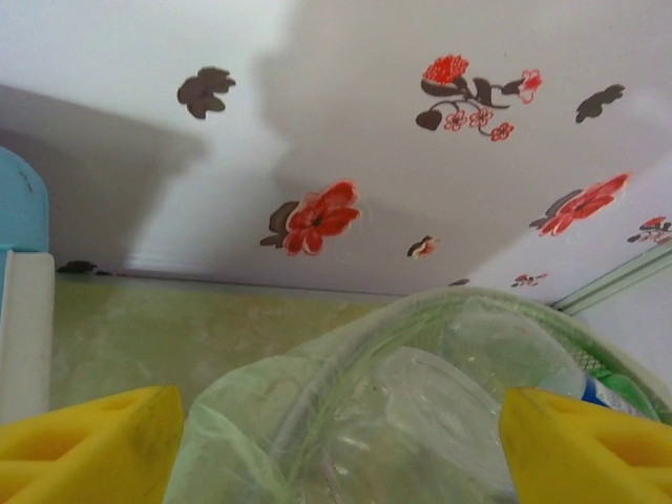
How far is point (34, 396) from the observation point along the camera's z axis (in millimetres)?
171

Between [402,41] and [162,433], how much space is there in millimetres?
274

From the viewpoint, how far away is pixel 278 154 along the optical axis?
33.5 centimetres

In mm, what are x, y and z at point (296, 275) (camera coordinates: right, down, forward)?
(-47, 29, 495)

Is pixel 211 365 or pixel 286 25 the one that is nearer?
pixel 286 25

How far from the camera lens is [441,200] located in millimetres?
435

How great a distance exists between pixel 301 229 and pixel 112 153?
0.607 feet

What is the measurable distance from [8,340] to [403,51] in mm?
278

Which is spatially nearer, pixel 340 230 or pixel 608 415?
pixel 608 415

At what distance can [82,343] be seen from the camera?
0.352m

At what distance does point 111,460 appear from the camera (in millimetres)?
67

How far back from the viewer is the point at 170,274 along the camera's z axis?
0.435 m

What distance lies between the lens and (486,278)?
2.052 feet

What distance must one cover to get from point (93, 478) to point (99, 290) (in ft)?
1.235

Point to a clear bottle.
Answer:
[420,415]

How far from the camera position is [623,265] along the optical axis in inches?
27.52

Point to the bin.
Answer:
(315,362)

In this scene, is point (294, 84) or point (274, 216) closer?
point (294, 84)

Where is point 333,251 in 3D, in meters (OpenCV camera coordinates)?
(-0.003, 0.000, 0.469)
